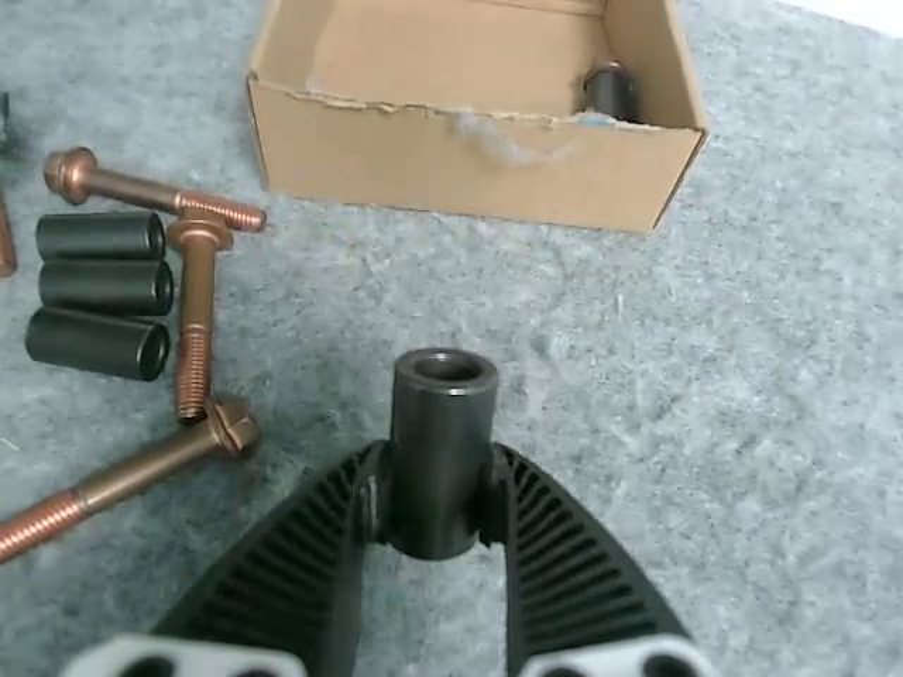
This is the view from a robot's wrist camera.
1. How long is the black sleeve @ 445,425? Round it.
4 cm
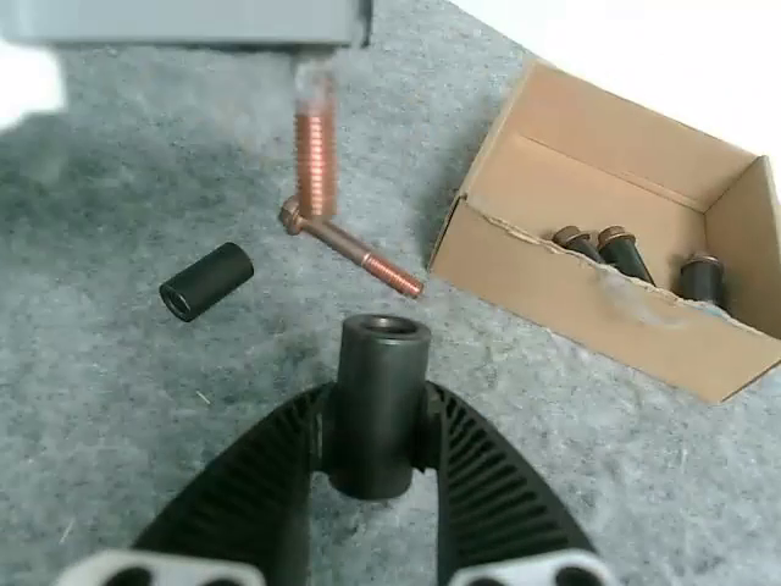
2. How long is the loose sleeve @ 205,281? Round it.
4 cm
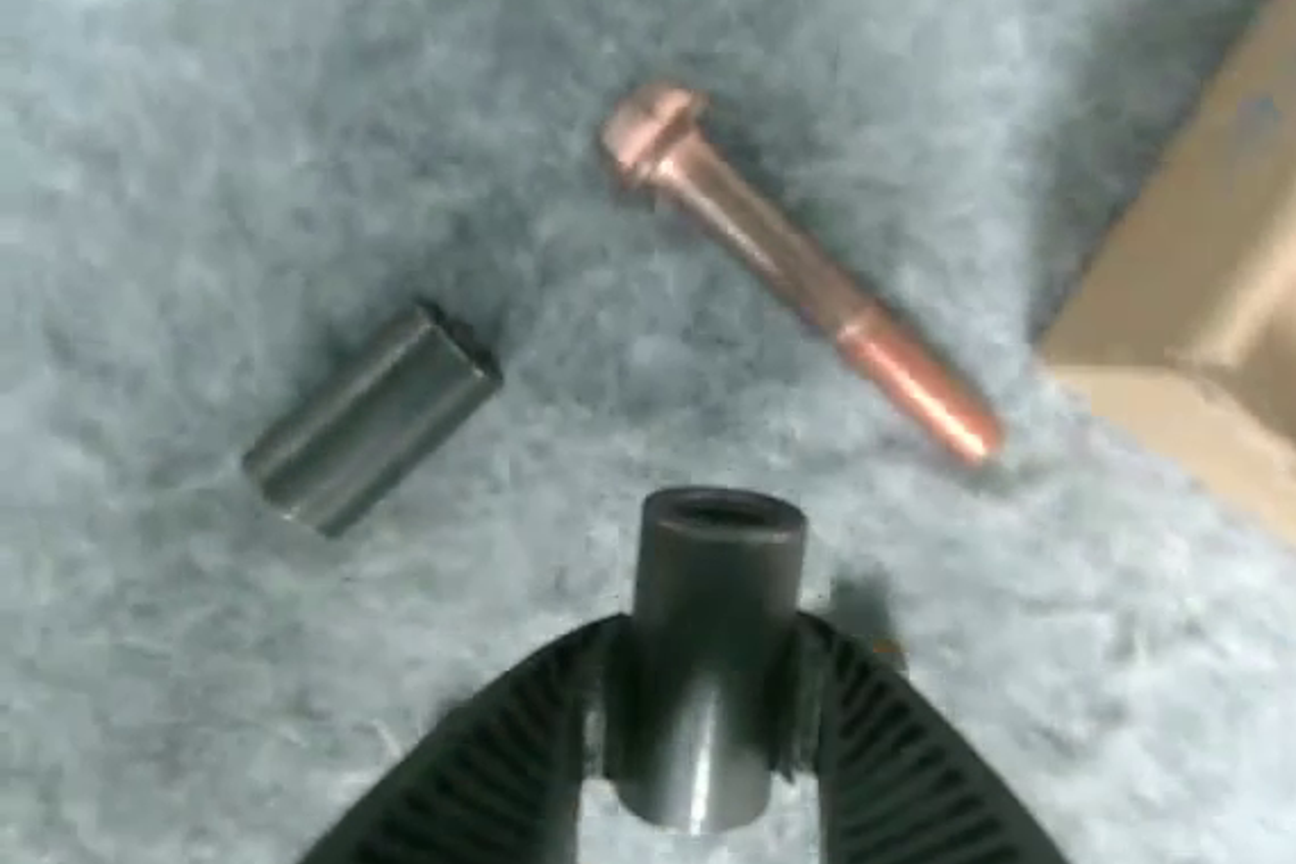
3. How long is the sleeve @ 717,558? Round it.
4 cm
